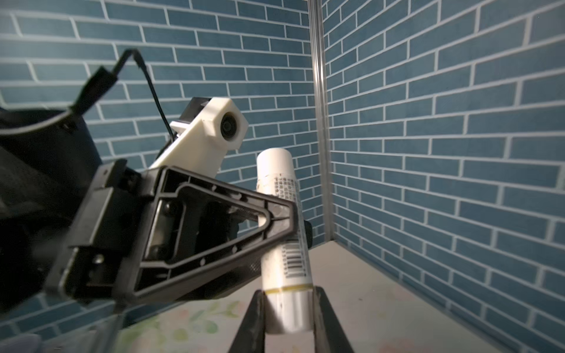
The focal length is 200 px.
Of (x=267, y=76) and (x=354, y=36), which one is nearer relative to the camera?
(x=354, y=36)

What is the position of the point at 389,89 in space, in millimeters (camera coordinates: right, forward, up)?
(266, 517, 232)

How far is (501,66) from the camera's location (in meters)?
0.333

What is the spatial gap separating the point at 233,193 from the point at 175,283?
4.7 centimetres

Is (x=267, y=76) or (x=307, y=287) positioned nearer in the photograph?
(x=307, y=287)

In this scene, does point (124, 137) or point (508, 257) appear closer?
point (508, 257)

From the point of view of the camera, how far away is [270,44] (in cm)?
64.3

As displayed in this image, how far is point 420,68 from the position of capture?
444 mm

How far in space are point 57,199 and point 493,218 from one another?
1.977ft

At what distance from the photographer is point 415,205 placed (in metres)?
0.517

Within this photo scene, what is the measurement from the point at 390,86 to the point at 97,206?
603 mm

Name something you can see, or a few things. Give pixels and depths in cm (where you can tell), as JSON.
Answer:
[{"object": "glue stick", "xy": [275, 171], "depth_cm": 11.6}, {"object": "gold band", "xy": [289, 288]}]

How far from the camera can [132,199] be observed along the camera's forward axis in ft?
0.344

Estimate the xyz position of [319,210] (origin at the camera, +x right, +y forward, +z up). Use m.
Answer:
(0.136, 0.839, -0.102)

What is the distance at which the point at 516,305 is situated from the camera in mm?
375

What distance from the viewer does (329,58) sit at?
0.689 meters

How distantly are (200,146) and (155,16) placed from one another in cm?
56.9

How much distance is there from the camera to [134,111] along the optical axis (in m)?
0.511
